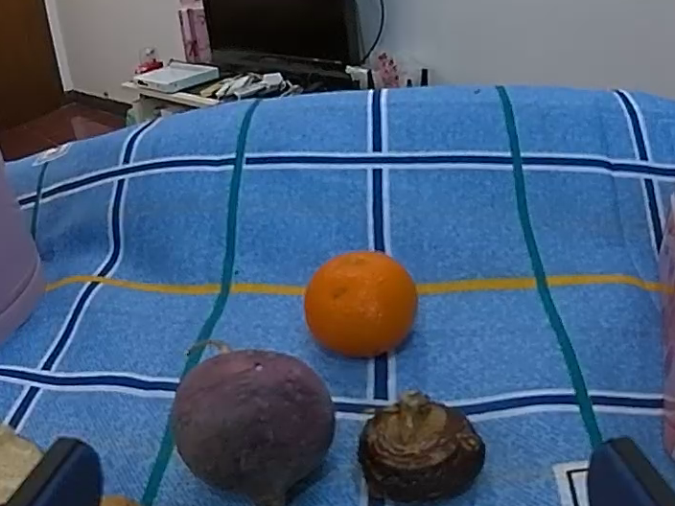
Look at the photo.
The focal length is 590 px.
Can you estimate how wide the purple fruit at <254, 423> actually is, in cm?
Approx. 4.8 cm.
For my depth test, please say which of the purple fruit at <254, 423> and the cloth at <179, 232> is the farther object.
The cloth.
